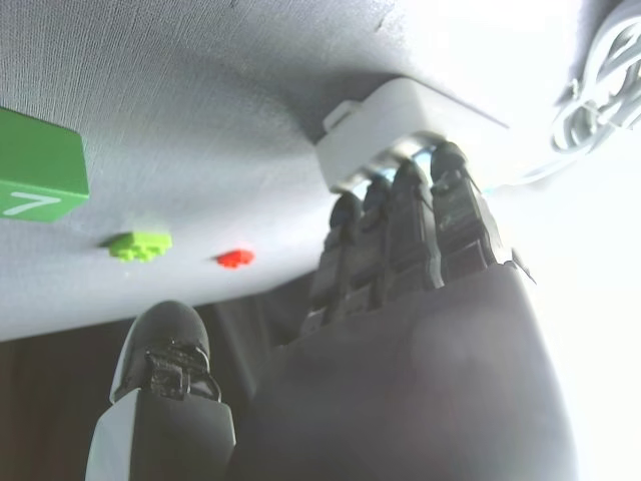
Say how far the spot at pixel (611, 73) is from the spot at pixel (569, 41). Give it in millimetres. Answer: 30 mm
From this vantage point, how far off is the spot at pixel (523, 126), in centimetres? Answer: 27.0 cm
